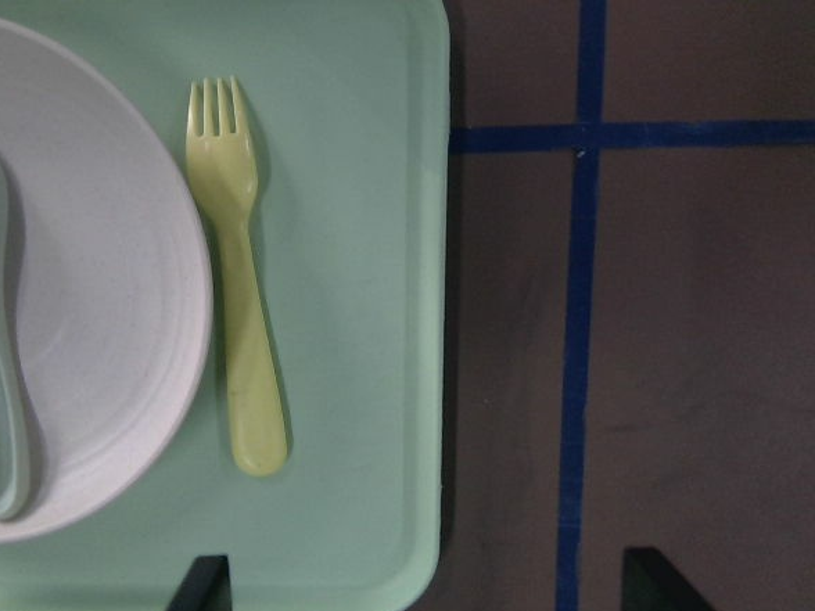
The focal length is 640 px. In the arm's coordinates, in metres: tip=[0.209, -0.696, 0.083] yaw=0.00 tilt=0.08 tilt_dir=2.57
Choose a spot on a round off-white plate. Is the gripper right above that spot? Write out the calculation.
Round off-white plate: pixel (108, 283)
Going straight down, the gripper lands at: (423, 461)
Offset right in the image: about -0.123 m
Offset up in the image: about 0.075 m
Image right, in the arm's axes = (cos(yaw), sin(yaw)) = (cos(0.00), sin(0.00)) = (1.000, 0.000)
Image up, in the arm's axes = (-sin(yaw), cos(yaw)) = (0.000, 1.000)
Move = offset right * image right + offset up * image up = -0.123 * (1.000, 0.000) + 0.075 * (0.000, 1.000) = (-0.123, 0.075) m
Goal = tip + move = (0.209, -0.696) + (-0.123, 0.075) = (0.086, -0.621) m
Distance to move = sqrt((-0.123)^2 + 0.075^2) = 0.144 m
Lined up (within 0.02 m)? 0.144 >= 0.02, so no
